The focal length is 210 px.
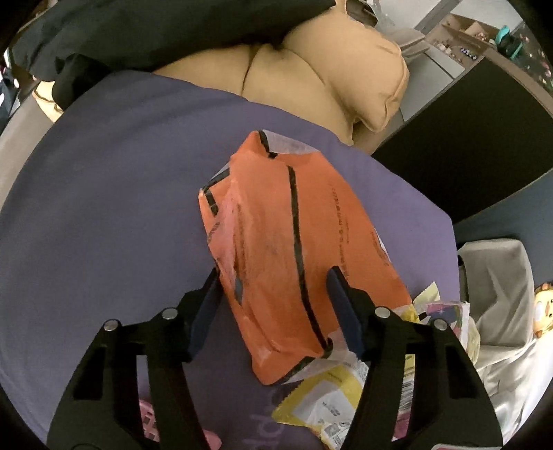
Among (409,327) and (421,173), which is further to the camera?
(421,173)

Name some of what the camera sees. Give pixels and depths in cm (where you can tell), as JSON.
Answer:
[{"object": "purple tablecloth", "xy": [103, 215], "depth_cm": 10.7}, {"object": "orange snack bag", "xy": [286, 249], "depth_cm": 10.3}, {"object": "black coat", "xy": [155, 31]}, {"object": "tan sofa cushion", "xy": [308, 72], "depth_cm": 28.4}]

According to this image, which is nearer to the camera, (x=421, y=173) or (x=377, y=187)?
(x=377, y=187)

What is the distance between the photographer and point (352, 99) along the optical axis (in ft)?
0.840

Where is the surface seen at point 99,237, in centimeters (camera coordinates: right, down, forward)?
(-11.1, 1.0, 10.1)

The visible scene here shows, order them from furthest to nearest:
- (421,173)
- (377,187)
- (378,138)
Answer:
(421,173) > (378,138) > (377,187)

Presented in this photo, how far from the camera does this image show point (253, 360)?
10.1 centimetres

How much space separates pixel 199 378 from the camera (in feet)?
0.306

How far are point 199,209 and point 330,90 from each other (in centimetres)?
27.4

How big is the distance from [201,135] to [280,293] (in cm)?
13.2

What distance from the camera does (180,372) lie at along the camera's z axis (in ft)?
0.161

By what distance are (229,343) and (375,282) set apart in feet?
0.304

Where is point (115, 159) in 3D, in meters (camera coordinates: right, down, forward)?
(-0.118, -0.046, 0.122)

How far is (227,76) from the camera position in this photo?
247 mm

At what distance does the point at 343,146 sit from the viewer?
0.204 meters

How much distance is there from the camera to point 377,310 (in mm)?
75

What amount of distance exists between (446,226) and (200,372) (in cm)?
33.4

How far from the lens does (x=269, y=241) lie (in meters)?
0.100
